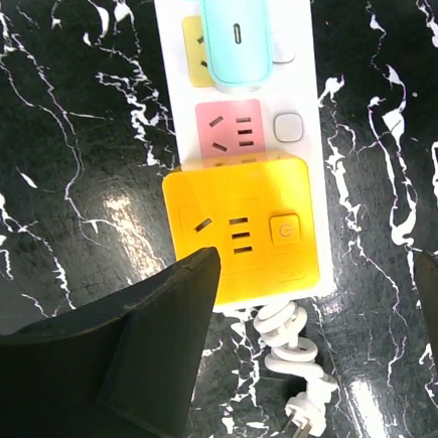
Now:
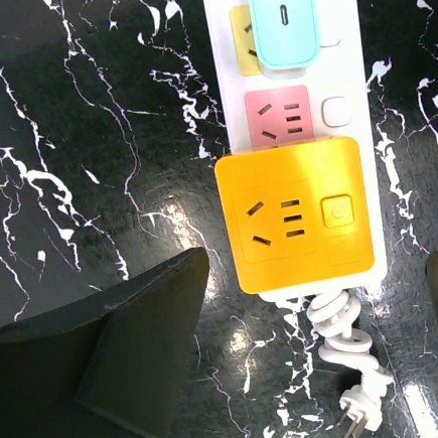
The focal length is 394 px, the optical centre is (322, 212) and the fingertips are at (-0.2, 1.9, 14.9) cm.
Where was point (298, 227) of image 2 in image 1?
[246, 243]
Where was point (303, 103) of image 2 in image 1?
[255, 117]
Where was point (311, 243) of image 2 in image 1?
[259, 259]
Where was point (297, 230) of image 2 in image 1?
[244, 247]
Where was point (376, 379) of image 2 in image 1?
[320, 386]
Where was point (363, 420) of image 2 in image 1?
[308, 426]
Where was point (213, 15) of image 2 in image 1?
[165, 23]
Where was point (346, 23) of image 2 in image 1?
[301, 41]
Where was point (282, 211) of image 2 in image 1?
[230, 228]
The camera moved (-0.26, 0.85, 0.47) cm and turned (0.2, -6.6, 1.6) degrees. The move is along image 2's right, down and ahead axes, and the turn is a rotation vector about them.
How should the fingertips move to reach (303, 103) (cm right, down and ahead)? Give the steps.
In image 1: (255, 117)
Lens distortion: small
Without the rotation = (255, 117) rotated by (-0.2, 6.6, -1.6) degrees = (298, 121)
Shift in y = 121 − 103 = 18 px
Pixels from centre = 121 − 212 = -91 px
Depth = (focal length × move down − pixels from centre × move ahead) / shift = (394 × 0.85 − (-91) × 0.47) / 18 = (334.9 − (-42.77)) / 18 = 377.67 / 18 = 21.0 cm
Right of the camera = (x − centre x) × depth / focal length = (303 − 322) × 21.0 / 394 = -1.0 cm
Down from the camera = (y − centre y) × depth / focal length = (103 − 212) × 21.0 / 394 = -5.8 cm
From the fingertips = (right, down, depth) − fingertips = (-1.0, -5.8, 21.0) − (-0.2, 1.9, 14.9) = (-0.8, -7.7, 6.1) cm
Would the fingertips close on that exact spot? no
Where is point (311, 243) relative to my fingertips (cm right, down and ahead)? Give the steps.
In image 1: (259, 259)
Lens distortion: small
Without the rotation = (259, 259) rotated by (-0.2, 6.6, -1.6) degrees = (306, 261)
Shift in y = 261 − 243 = 18 px
Pixels from centre = 261 − 212 = 49 px
Depth = (focal length × move down − pixels from centre × move ahead) / shift = (394 × 0.85 − 49 × 0.47) / 18 = (334.9 − 23.03) / 18 = 311.87 / 18 = 17.3 cm
Right of the camera = (x − centre x) × depth / focal length = (311 − 322) × 17.3 / 394 = -0.5 cm
Down from the camera = (y − centre y) × depth / focal length = (243 − 212) × 17.3 / 394 = 1.4 cm
From the fingertips = (right, down, depth) − fingertips = (-0.5, 1.4, 17.3) − (-0.2, 1.9, 14.9) = (-0.3, -0.5, 2.4) cm
Would the fingertips close on that exact spot? no
